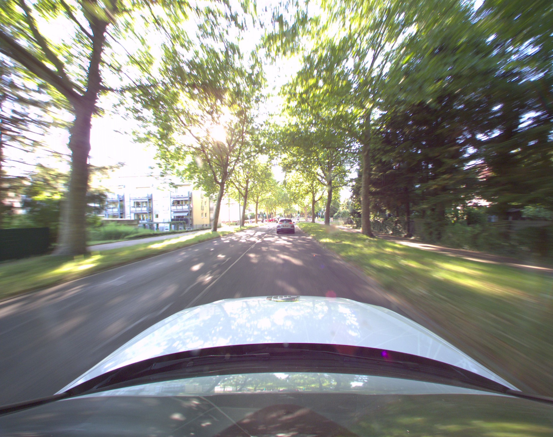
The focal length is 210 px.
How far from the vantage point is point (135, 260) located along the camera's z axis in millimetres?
7699

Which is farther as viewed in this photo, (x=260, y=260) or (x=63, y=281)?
(x=260, y=260)

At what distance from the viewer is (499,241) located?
10.8 meters

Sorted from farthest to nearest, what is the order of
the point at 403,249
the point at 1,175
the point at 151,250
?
the point at 1,175, the point at 151,250, the point at 403,249

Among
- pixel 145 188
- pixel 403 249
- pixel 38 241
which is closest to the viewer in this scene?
pixel 403 249

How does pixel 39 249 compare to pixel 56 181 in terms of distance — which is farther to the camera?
pixel 56 181

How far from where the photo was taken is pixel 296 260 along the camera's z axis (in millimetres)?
7403

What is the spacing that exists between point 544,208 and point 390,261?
9035 mm

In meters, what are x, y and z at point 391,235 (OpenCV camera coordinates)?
(11.00, 1.74, 20.45)

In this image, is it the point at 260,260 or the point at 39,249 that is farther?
the point at 39,249

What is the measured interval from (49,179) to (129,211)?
111ft

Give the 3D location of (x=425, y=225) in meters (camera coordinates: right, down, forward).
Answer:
(10.80, 0.62, 15.44)

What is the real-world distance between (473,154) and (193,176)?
22223 millimetres

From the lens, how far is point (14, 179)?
12.7 meters

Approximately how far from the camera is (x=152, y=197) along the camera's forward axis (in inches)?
1713

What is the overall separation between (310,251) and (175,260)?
5.57 meters

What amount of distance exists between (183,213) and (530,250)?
44.8 metres

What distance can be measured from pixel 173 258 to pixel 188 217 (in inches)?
1522

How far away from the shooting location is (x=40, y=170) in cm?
1128

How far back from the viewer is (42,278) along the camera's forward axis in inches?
204

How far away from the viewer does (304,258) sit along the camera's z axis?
308 inches

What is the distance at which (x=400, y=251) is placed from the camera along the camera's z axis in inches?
311

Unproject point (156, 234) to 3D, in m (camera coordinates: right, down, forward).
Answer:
(-13.92, 1.90, 23.16)
